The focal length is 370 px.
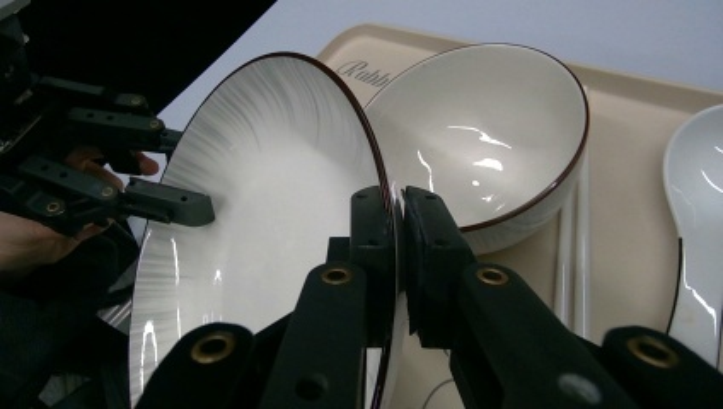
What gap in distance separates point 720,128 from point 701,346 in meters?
0.097

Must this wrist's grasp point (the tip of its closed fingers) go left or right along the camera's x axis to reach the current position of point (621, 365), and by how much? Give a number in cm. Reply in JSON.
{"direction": "right", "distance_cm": 2.9}

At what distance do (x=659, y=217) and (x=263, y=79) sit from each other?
0.200m

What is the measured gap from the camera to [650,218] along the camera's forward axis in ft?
0.583

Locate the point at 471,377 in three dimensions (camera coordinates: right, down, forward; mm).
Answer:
(20, 31, 67)

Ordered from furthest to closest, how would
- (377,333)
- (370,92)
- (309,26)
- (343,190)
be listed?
1. (309,26)
2. (370,92)
3. (343,190)
4. (377,333)

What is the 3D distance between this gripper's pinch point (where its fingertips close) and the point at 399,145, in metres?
0.123

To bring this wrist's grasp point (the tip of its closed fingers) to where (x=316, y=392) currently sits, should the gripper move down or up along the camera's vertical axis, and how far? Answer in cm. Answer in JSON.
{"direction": "down", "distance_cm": 1.8}

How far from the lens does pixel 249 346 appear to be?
0.056 metres

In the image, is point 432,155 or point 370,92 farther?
point 370,92

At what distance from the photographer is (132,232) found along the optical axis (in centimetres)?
37.7

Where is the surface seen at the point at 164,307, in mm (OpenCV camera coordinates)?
(-107, 57, 202)

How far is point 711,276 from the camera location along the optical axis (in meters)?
0.156

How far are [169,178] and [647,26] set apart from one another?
30.9cm

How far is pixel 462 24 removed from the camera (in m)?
0.317

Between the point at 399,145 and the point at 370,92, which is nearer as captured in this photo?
the point at 399,145

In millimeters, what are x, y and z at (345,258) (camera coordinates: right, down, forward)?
(-4, 13, 87)

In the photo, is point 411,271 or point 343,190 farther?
point 343,190

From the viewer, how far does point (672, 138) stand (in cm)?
17.5

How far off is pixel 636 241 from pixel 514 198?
60 millimetres

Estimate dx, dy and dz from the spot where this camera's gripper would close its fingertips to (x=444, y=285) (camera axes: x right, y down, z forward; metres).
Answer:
(0.008, 0.010, -0.036)

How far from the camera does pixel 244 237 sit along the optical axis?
0.203 meters

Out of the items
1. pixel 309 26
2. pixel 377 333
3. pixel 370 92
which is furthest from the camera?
pixel 309 26

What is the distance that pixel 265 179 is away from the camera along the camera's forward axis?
19.9 cm

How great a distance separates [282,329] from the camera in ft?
0.228

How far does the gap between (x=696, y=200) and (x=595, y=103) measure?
8.3 cm
